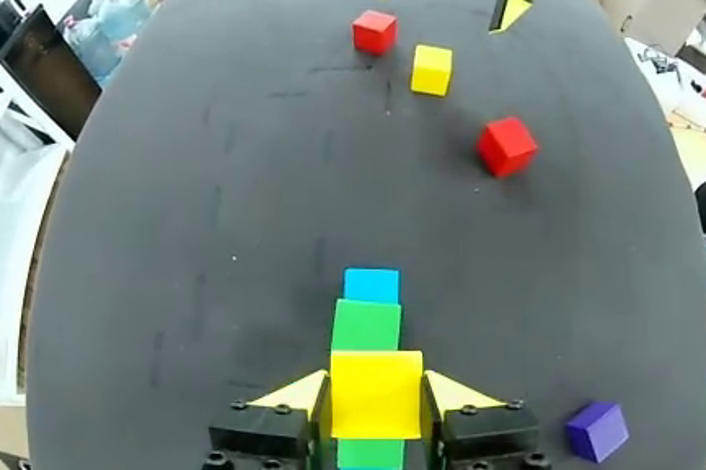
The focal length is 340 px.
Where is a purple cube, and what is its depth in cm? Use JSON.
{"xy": [595, 430], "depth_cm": 16.2}
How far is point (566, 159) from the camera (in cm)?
25.8
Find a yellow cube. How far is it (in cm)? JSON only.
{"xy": [375, 385], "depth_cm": 10.6}
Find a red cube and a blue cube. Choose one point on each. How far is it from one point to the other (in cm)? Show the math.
Red cube: at (375, 30), depth ≈ 26.4 cm
Blue cube: at (375, 286), depth ≈ 19.2 cm
Difference across the image ≈ 21.5 cm
Depth difference = 26.4 - 19.2 = 7.2 cm
Distance = √(difference across the image² + depth difference²) = √(21.5² + 7.2²) = 22.7 cm
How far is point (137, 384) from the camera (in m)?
0.195
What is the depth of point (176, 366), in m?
0.201
